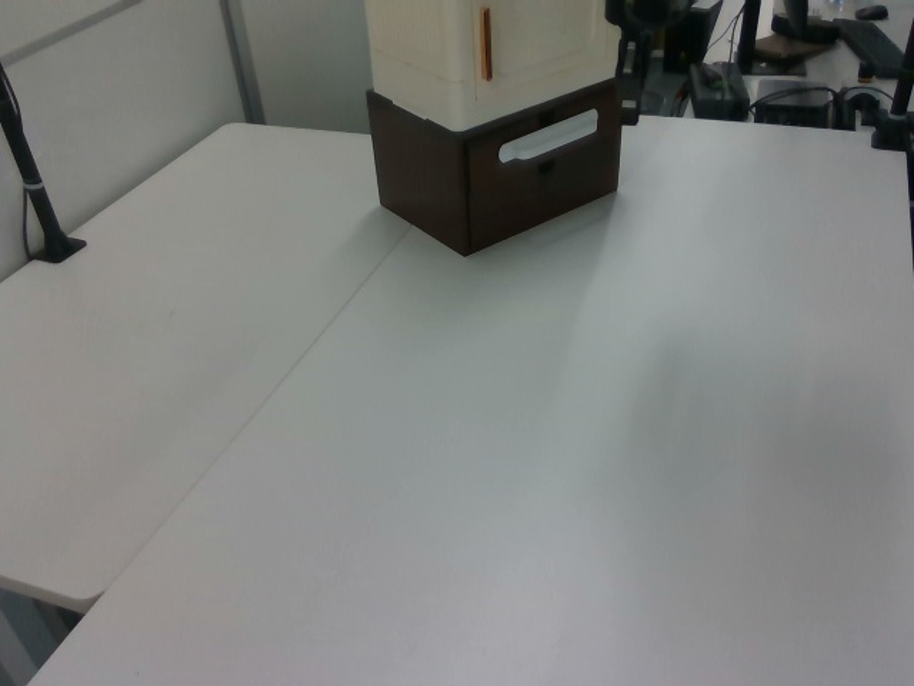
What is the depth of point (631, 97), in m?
1.04
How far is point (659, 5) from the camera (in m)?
0.95
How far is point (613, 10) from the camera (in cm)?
97.3
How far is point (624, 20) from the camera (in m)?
0.97
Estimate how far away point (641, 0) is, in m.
0.95
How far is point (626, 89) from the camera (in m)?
1.02
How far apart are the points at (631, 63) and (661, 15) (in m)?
0.06
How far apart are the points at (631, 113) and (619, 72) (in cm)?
8.6
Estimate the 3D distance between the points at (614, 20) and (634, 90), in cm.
8.2
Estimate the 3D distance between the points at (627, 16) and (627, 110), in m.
0.12
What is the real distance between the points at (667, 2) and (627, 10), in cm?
4.6
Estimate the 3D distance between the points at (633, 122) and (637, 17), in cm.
13.8
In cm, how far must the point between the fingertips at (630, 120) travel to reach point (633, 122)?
1.4
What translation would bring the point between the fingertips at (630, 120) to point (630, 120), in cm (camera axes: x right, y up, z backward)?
-0.3, -0.4, 1.4
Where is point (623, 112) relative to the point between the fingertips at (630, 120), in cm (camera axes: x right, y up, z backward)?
-1.1, 0.7, 1.2
